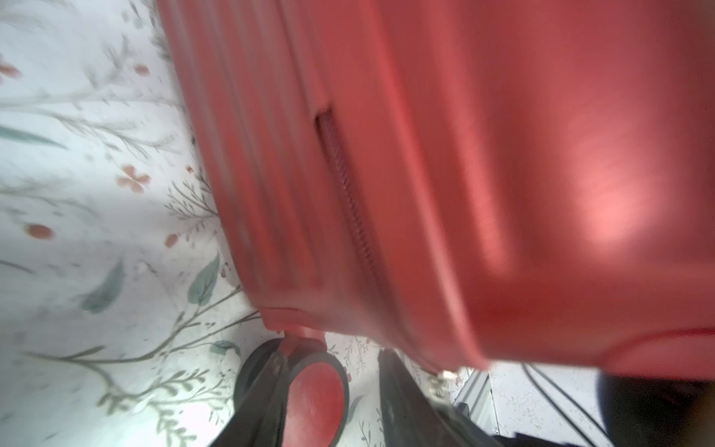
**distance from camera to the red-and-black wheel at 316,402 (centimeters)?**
It's roughly 13.9 centimeters from the lens.

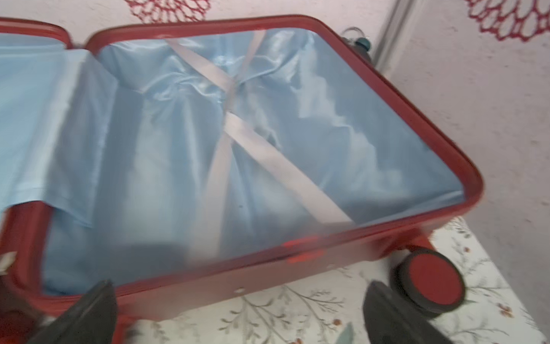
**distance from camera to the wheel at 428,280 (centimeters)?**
It's roughly 30.1 centimeters from the lens.

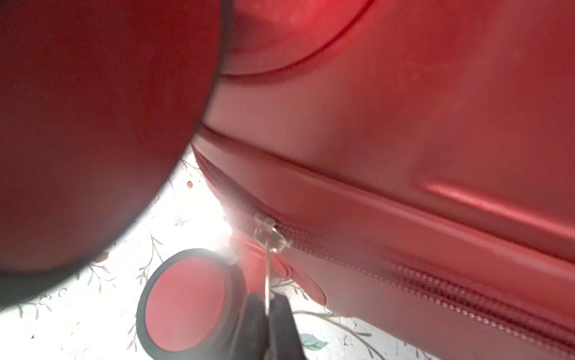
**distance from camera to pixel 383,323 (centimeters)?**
It's roughly 17.9 centimeters from the lens.

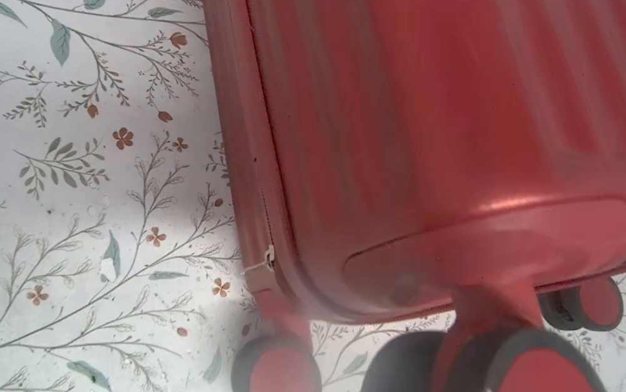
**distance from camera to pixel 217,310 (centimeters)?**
It's roughly 31.1 centimeters from the lens.

